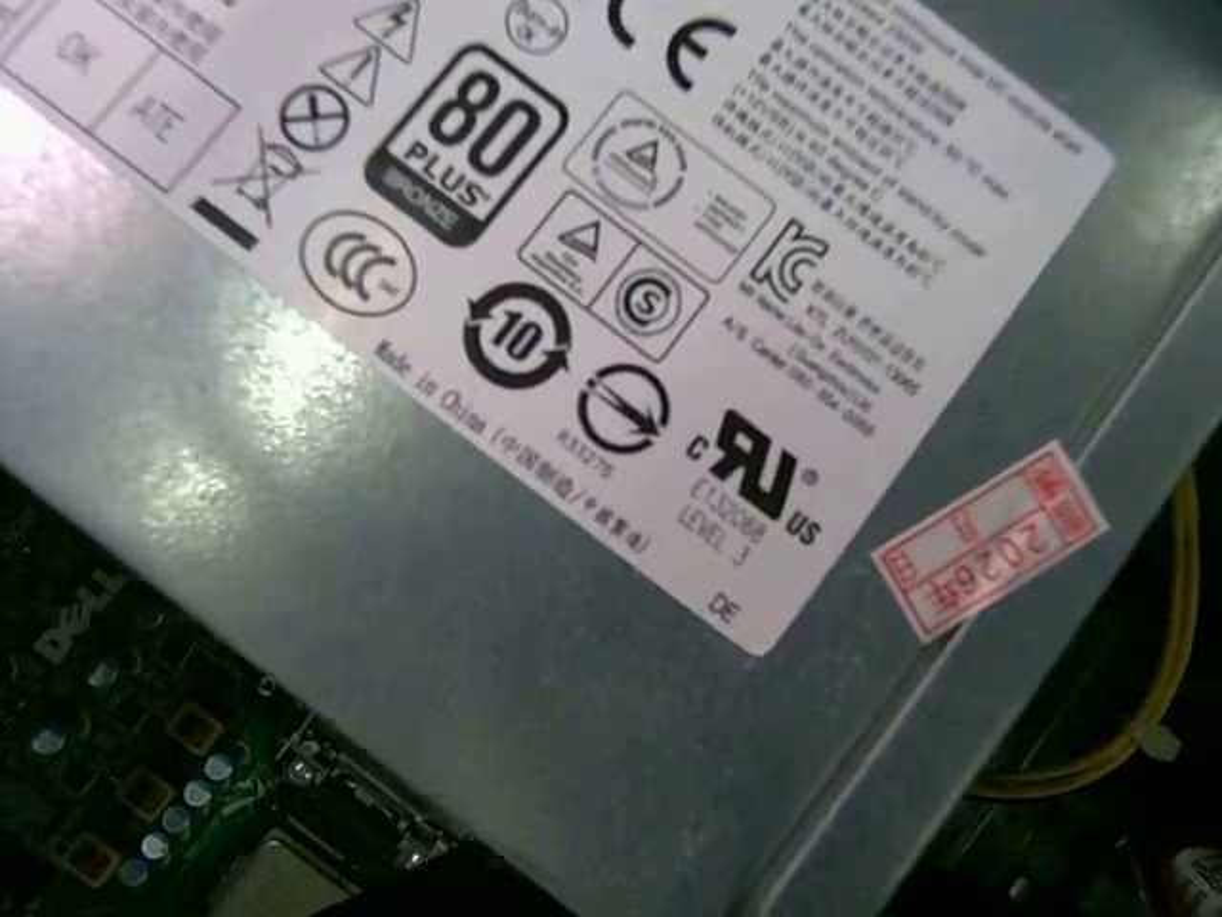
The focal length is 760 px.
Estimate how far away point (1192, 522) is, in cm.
11.7
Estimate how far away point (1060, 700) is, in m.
0.201
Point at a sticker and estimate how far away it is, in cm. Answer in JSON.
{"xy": [1024, 520], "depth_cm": 5.0}
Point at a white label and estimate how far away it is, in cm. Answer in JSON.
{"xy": [690, 253], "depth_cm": 5.0}
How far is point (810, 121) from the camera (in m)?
0.051
